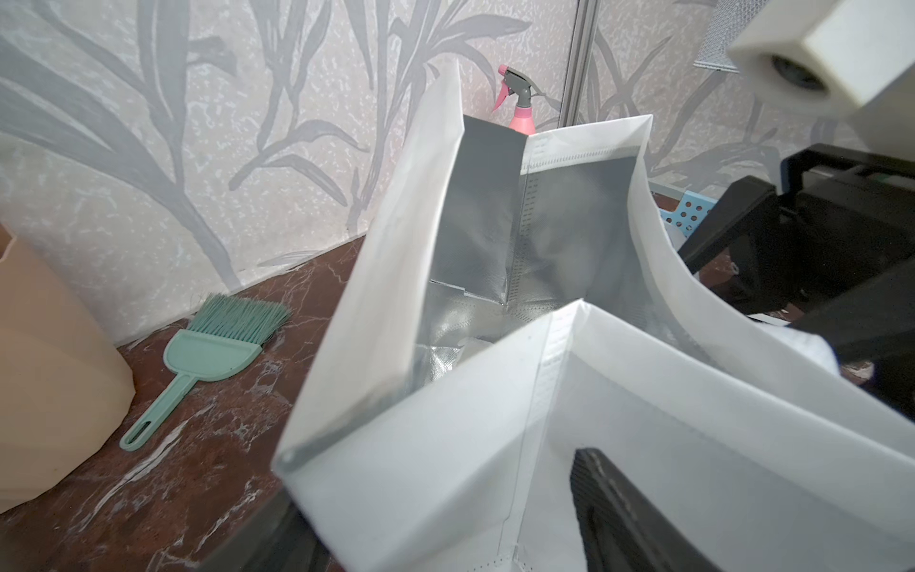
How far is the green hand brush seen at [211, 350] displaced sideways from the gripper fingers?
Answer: 30.4 cm to the left.
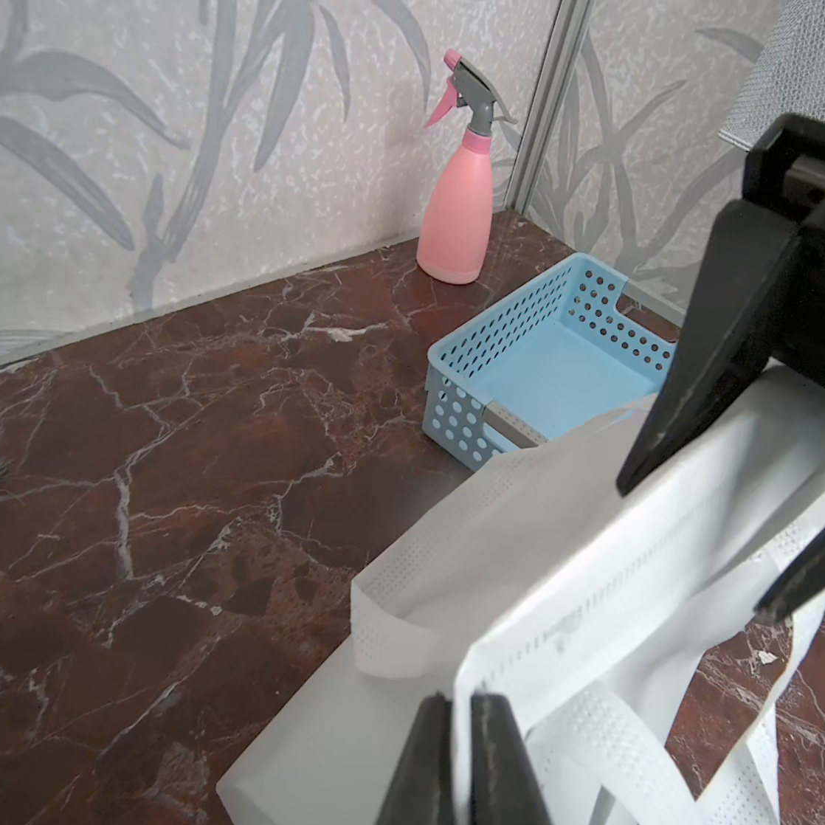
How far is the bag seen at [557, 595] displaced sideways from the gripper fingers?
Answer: 2.1 cm to the right.
